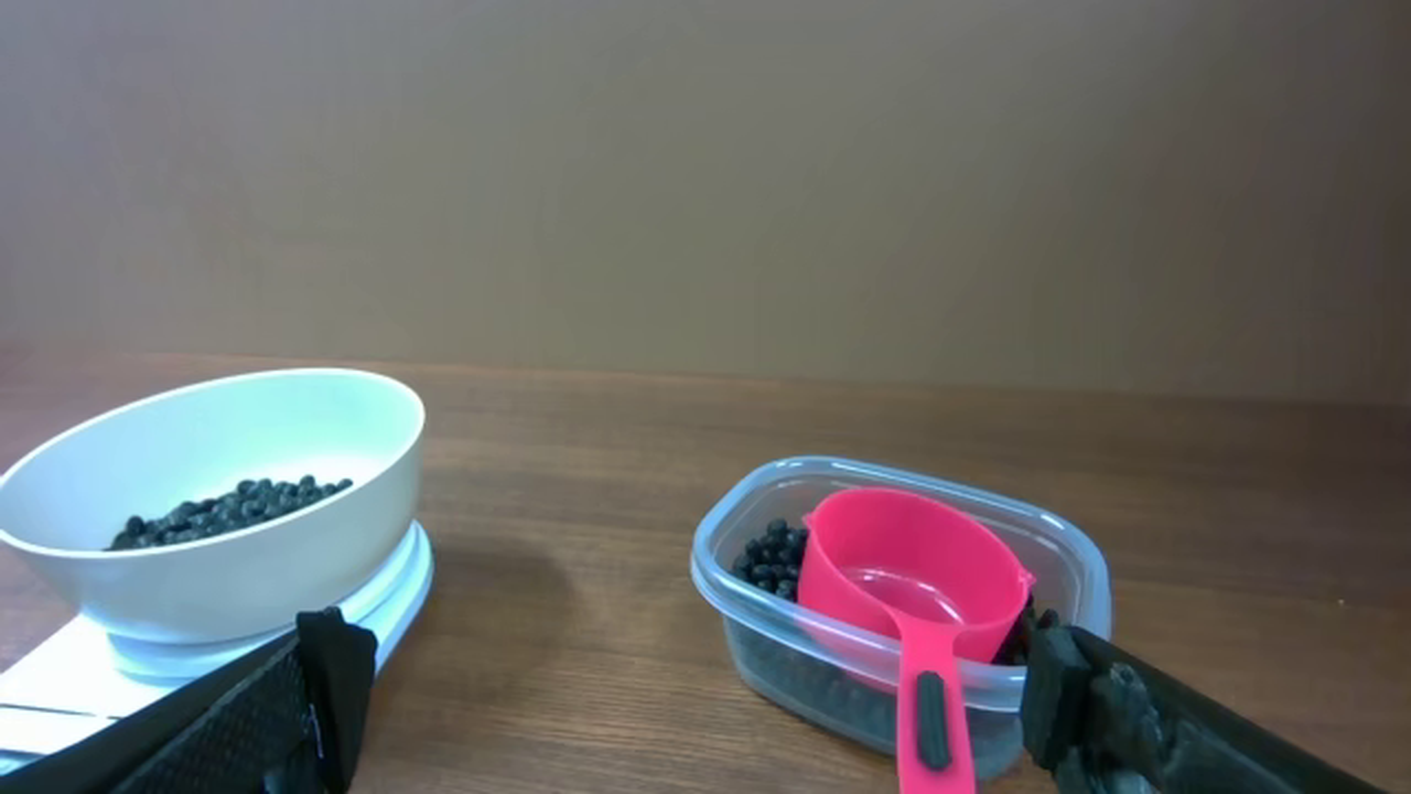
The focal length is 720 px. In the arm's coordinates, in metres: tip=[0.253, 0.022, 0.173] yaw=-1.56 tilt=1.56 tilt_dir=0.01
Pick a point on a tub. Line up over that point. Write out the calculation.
Tub: at (761, 609)
Where the gripper would land: below the image
Gap right in the image: about 0.022 m
Gap up in the image: about 0.138 m
Image right, in the arm's axes = (cos(yaw), sin(yaw)) = (cos(-1.56), sin(-1.56)) = (0.011, -1.000)
Image up, in the arm's axes = (-sin(yaw), cos(yaw)) = (1.000, 0.011)
Move = gap right * image right + gap up * image up = 0.022 * (0.011, -1.000) + 0.138 * (1.000, 0.011) = (0.138, -0.020) m
New position = tip + move = (0.253, 0.022) + (0.138, -0.020) = (0.391, 0.002) m
Distance to move = sqrt(0.138^2 + (-0.020)^2) = 0.139 m
Lined up already (within 0.02 m)? 0.139 >= 0.02, so no
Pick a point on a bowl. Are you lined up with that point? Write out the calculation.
Bowl: at (221, 477)
Where the gripper would land: below the image
Gap right in the image: about -0.258 m
Gap up in the image: about 0.253 m
Image right, in the arm's axes = (cos(yaw), sin(yaw)) = (cos(-1.56), sin(-1.56)) = (0.011, -1.000)
Image up, in the arm's axes = (-sin(yaw), cos(yaw)) = (1.000, 0.011)
Move = gap right * image right + gap up * image up = -0.258 * (0.011, -1.000) + 0.253 * (1.000, 0.011) = (0.250, 0.261) m
New position = tip + move = (0.253, 0.022) + (0.250, 0.261) = (0.503, 0.283) m
Distance to move = sqrt(0.250^2 + 0.261^2) = 0.361 m
Lined up (within 0.02 m)? 0.361 >= 0.02, so no
